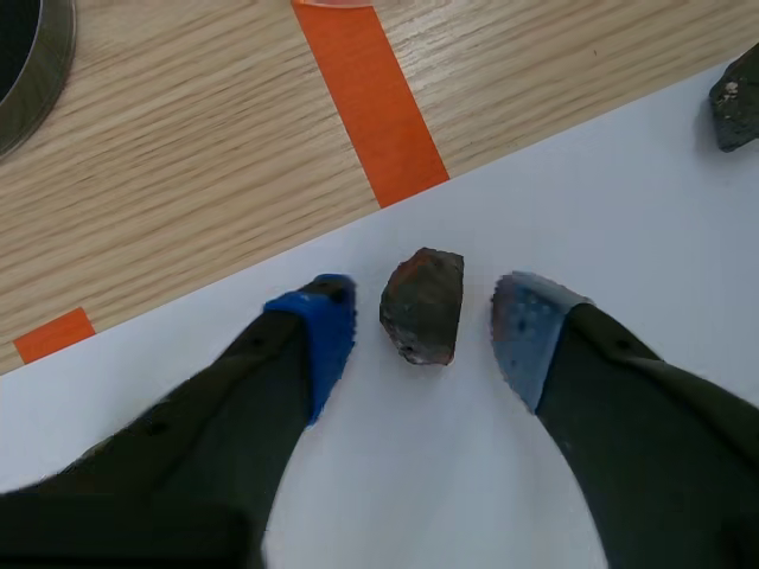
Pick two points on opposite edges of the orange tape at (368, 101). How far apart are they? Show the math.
Actual span ≈ 2.0 cm
Opposite edges: (336, 105), (403, 76)
Span in pixels = √((403 - 336)² + (105 - 76)²) = 73 px
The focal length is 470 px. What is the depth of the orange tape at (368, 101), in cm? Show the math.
Depth = focal length · actual span / span in pixels = 470 · 2.0 / 73 = 12.9 cm
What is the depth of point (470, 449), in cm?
12.1
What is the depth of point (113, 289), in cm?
12.2
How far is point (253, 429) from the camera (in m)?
0.090
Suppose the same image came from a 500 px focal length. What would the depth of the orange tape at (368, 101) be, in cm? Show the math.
Depth = focal length · actual span / span in pixels = 500 · 2.0 / 73 = 13.7 cm
